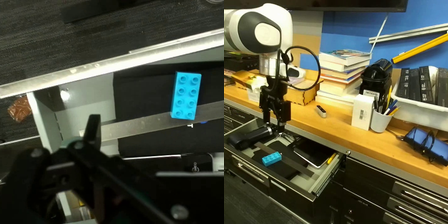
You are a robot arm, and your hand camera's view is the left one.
Side to side, the width of the light-blue studded brick at pixel [186, 96] is about 35 mm.
Measured end to end, the light-blue studded brick at pixel [186, 96] is approximately 66 mm.
Looking through the camera, the light-blue studded brick at pixel [186, 96] is about 318 mm away.
